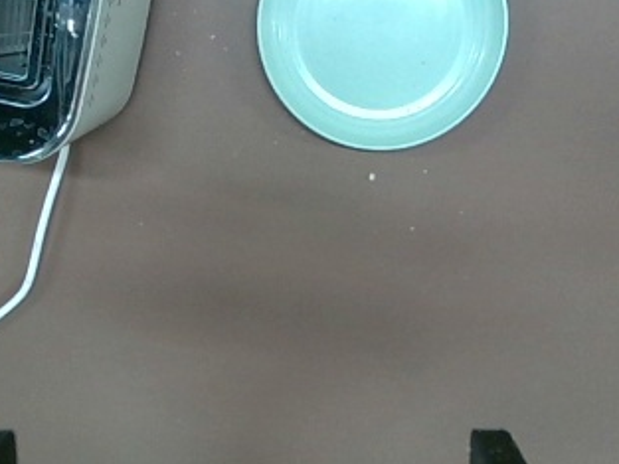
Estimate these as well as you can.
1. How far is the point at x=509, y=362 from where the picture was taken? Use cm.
The camera is 70.3 cm from the point at x=509, y=362.
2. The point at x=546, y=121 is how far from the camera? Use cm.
64.0 cm from the camera.
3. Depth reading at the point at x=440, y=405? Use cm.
Its depth is about 71.5 cm.
